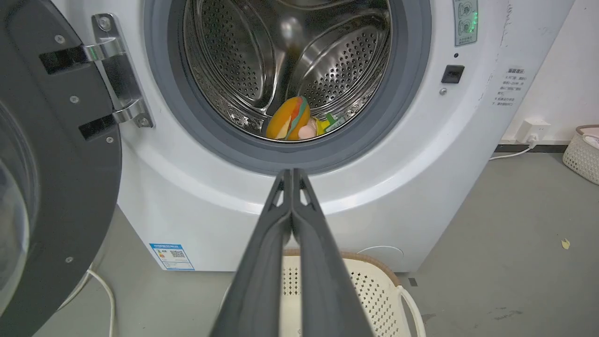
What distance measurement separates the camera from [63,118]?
0.227m

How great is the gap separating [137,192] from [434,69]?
487mm

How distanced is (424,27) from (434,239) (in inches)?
15.64

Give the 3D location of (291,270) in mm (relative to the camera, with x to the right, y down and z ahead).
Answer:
(-14, 226, 479)

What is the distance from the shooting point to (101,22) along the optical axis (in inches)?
9.67

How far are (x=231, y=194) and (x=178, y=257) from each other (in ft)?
0.770

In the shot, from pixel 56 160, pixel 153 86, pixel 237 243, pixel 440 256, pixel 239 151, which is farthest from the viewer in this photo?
pixel 440 256

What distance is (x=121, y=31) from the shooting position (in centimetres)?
25.6

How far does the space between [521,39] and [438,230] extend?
1.116 ft

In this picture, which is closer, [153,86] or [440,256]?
[153,86]

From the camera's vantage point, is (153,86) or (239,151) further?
(239,151)

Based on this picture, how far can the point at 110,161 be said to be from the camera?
0.920ft

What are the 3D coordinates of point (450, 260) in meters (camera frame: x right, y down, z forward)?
(0.410, 0.260, 0.599)

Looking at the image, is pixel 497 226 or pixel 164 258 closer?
pixel 164 258

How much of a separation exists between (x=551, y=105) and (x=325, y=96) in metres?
0.942

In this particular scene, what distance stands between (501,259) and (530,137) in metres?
0.632

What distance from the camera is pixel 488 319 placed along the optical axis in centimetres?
48.3

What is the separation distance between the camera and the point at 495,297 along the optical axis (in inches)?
20.40

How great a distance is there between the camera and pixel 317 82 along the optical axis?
672 millimetres

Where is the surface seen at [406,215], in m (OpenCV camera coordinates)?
(0.197, 0.094, 0.411)

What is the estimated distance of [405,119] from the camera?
321 mm

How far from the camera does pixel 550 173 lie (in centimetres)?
85.2

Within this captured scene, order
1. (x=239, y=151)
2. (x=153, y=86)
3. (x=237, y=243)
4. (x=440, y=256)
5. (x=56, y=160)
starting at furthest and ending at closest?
(x=440, y=256) → (x=237, y=243) → (x=239, y=151) → (x=153, y=86) → (x=56, y=160)
